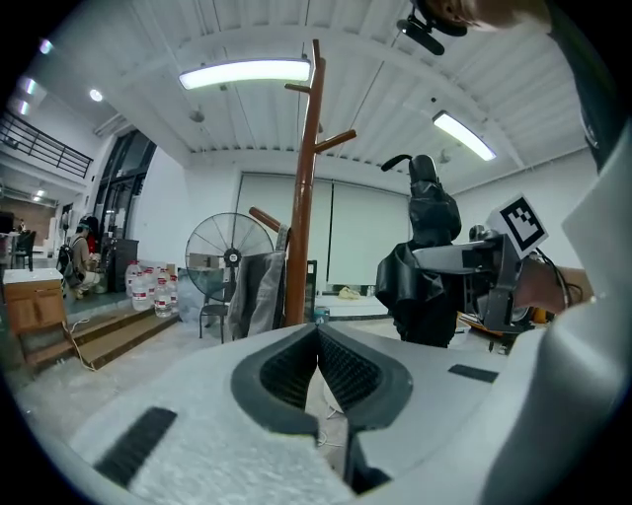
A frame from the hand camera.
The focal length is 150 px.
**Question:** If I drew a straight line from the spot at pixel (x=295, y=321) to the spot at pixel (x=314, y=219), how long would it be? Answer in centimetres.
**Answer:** 253.4 cm

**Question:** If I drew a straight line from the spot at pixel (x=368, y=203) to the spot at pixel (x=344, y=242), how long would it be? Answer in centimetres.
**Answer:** 94.0 cm

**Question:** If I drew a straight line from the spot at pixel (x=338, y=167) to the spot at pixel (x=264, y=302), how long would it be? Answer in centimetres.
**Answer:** 285.4 cm

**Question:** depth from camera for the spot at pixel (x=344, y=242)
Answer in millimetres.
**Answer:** 2721 mm

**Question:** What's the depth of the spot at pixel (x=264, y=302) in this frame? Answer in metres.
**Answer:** 0.196 m

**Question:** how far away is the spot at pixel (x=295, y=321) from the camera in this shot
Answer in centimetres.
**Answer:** 22.0 cm

